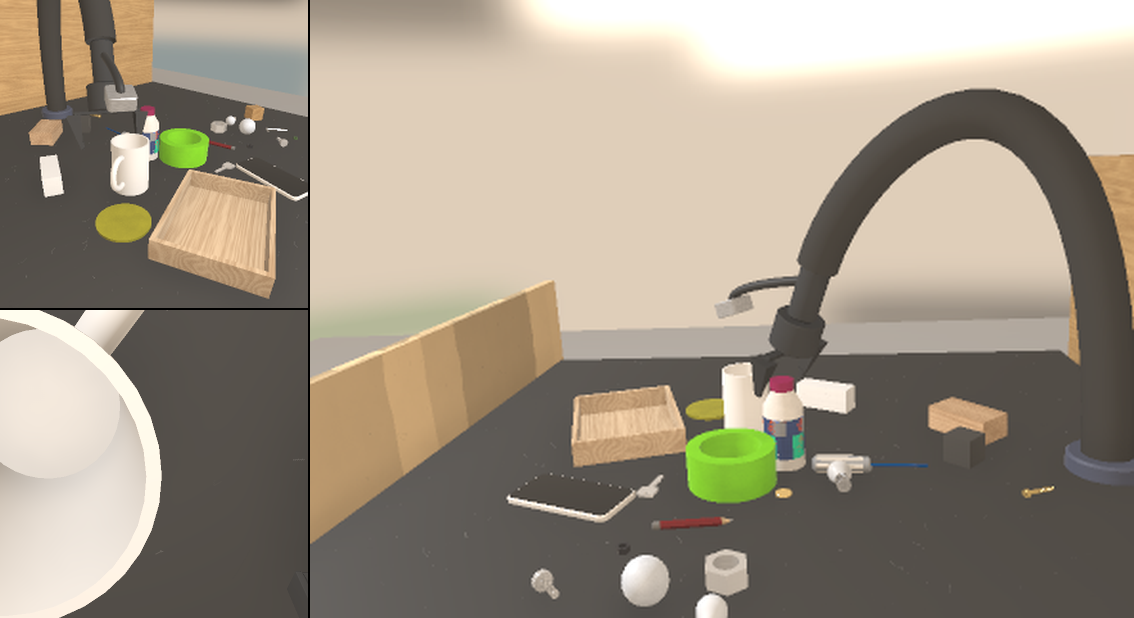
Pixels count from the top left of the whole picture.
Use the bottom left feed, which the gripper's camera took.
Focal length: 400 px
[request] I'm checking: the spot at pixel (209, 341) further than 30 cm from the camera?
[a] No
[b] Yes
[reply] a
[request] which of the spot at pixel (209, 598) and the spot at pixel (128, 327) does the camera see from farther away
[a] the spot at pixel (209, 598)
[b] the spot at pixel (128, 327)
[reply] a
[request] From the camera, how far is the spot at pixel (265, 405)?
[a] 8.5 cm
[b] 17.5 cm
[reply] b
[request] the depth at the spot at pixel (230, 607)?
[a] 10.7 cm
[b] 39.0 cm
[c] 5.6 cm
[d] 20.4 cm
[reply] d
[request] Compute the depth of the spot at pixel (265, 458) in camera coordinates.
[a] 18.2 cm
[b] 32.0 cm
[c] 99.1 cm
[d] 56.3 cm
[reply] a
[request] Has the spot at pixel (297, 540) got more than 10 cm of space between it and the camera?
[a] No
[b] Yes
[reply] b
